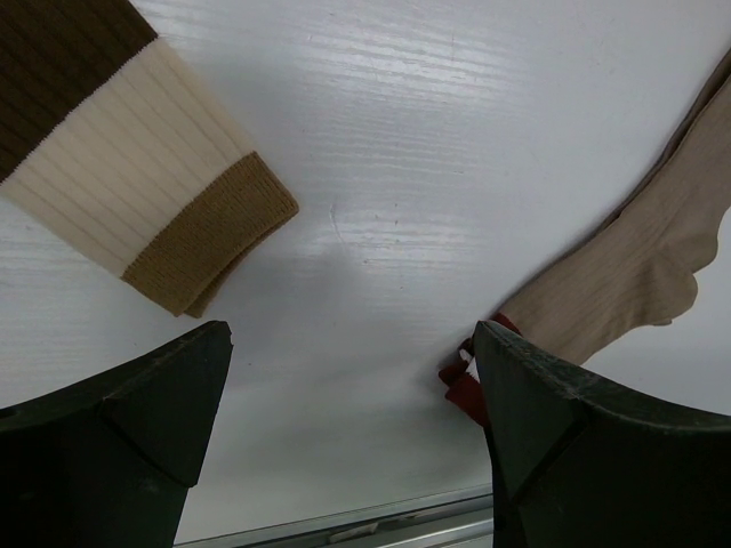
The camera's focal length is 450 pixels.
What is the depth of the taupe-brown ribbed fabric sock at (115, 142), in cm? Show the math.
True size: about 7.5 cm
Endpoints: (41, 222), (185, 67)
Size in pixels = sqrt((185 - 41)^2 + (222 - 67)^2) = 212 px
Depth = focal length * true size / size in pixels = 450 * 7.5 / 212 = 15.9 cm
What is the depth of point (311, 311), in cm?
21.4
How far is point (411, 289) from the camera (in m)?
0.229
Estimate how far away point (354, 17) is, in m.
0.171
